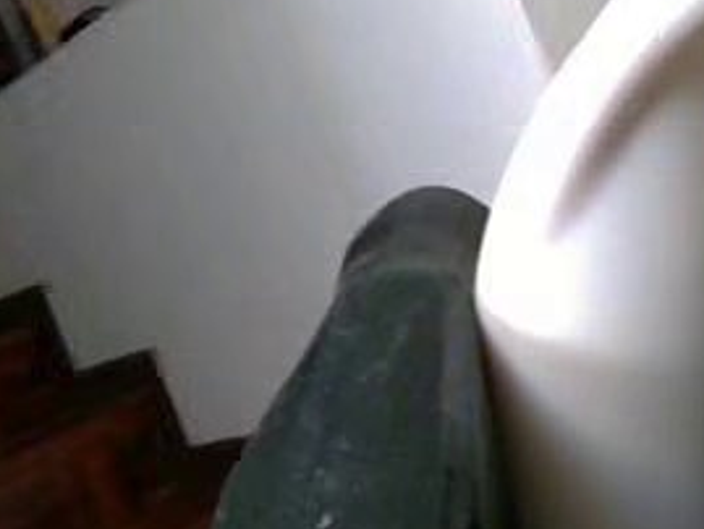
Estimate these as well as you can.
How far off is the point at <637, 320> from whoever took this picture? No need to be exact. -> 7 cm.
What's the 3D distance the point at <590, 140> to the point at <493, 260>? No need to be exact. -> 1 cm.
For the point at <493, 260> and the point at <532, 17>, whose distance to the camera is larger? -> The point at <532, 17>.
